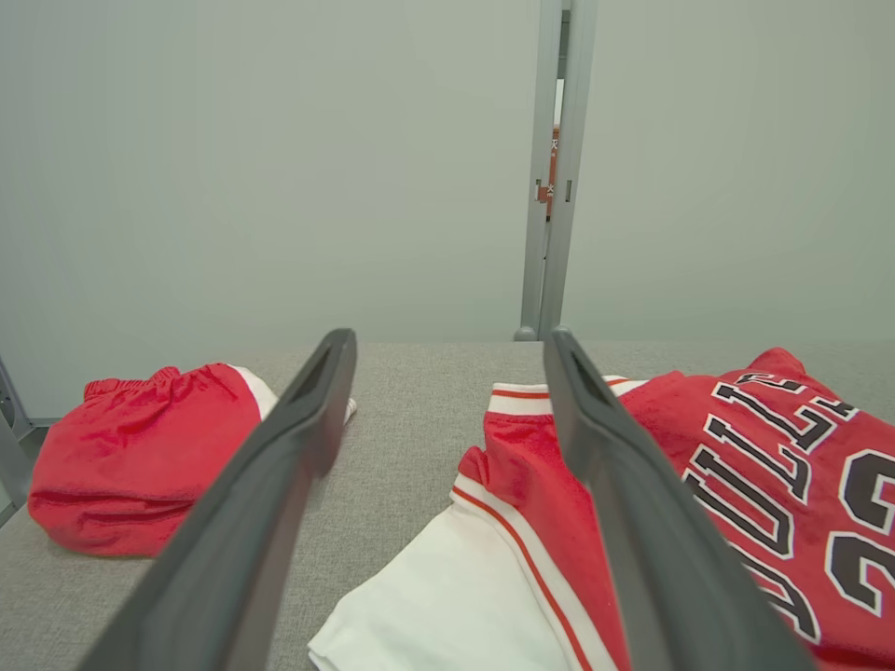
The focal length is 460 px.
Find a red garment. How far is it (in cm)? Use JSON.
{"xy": [139, 448], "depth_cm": 30.3}
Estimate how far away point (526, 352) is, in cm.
47.9
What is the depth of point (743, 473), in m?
0.227
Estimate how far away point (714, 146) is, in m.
0.699
